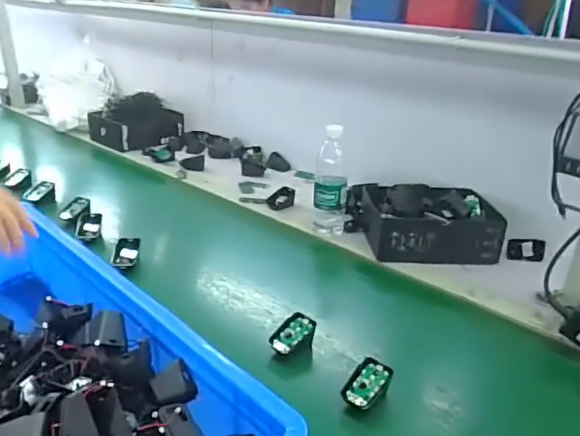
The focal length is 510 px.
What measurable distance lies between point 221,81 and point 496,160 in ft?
2.904

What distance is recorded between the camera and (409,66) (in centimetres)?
127.3

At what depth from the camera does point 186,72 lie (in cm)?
166.5

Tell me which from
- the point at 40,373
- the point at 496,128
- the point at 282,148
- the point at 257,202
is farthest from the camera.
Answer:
the point at 282,148

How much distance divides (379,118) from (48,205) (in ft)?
2.869

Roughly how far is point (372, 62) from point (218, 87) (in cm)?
51.8

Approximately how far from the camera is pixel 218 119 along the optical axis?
165.1 cm

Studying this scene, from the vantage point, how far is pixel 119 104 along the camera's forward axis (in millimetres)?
1568

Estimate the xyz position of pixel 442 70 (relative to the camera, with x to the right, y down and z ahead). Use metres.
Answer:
(0.356, -0.343, 1.197)

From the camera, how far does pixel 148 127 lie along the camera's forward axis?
1.568 metres

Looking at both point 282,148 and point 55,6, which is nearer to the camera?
point 282,148

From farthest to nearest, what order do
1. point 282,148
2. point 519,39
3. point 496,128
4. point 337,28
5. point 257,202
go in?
point 282,148 > point 337,28 > point 257,202 > point 496,128 > point 519,39

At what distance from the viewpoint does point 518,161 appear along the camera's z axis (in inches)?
40.96

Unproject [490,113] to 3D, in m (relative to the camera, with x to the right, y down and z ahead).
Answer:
(0.430, -0.224, 1.106)

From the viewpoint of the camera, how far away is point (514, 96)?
1.017 meters

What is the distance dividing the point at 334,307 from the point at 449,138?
48.7 centimetres

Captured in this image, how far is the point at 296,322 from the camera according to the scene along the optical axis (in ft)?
2.469

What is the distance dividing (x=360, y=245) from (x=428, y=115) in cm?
42.1

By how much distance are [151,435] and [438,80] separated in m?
1.031

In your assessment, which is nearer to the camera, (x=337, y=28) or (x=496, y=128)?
(x=496, y=128)

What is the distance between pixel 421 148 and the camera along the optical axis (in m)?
1.308

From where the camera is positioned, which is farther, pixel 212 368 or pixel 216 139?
pixel 216 139

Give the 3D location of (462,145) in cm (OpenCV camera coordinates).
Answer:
(40.0, -16.9, 119.1)
